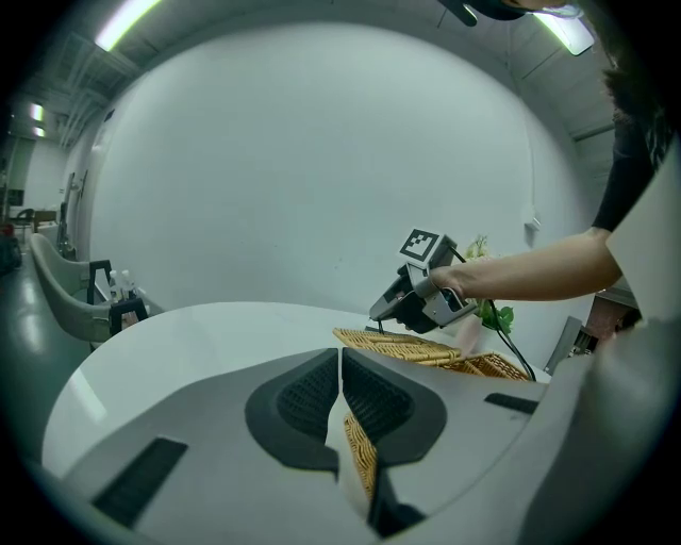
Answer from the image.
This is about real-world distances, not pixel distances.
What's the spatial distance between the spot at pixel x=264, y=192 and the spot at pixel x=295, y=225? Just about 15.8 centimeters.
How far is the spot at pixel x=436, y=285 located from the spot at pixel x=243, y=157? ~68.9 centimeters
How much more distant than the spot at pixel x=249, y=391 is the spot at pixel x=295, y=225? 43.8 centimeters behind.
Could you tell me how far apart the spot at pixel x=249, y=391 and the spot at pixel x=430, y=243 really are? About 26.7 centimeters.
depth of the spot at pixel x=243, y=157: It's about 45.3 centimeters away.
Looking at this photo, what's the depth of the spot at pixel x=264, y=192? It's 47.3 centimeters away.
